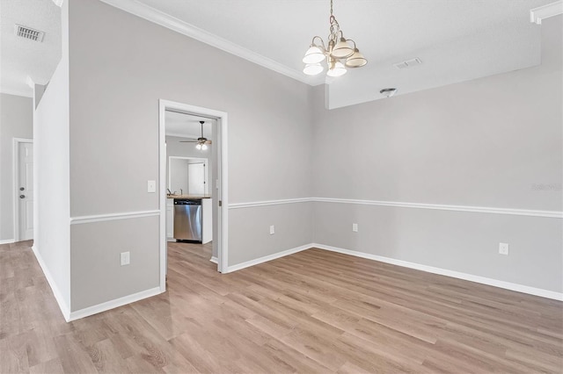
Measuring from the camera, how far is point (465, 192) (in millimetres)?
3492

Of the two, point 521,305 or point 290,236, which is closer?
point 521,305

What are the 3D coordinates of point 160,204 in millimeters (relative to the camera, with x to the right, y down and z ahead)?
(-1352, 202, 3076)

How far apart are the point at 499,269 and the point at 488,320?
1096 mm

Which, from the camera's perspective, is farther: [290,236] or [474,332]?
[290,236]

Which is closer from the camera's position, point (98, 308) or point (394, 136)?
point (98, 308)

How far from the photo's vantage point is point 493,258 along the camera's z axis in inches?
129

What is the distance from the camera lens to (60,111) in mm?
2760

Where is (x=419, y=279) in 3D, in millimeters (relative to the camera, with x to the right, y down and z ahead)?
(1737, 1171, 3471)

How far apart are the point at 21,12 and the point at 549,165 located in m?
5.87

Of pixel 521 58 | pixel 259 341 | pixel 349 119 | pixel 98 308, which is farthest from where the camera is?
pixel 349 119

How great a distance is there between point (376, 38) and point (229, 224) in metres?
3.07

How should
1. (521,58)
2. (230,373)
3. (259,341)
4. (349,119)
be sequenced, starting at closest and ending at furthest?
(230,373) < (259,341) < (521,58) < (349,119)

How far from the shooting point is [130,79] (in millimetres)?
2834

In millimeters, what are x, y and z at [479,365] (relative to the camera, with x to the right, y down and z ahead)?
(1345, 1214, 1866)

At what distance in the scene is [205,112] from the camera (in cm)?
344

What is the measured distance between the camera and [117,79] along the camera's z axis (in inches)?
108

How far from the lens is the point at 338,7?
9.34 feet

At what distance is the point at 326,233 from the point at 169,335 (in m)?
3.24

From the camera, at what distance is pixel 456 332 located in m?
2.27

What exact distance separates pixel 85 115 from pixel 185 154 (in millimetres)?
7338

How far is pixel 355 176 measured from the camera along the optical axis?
4551 millimetres

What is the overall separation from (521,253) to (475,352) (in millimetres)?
1762
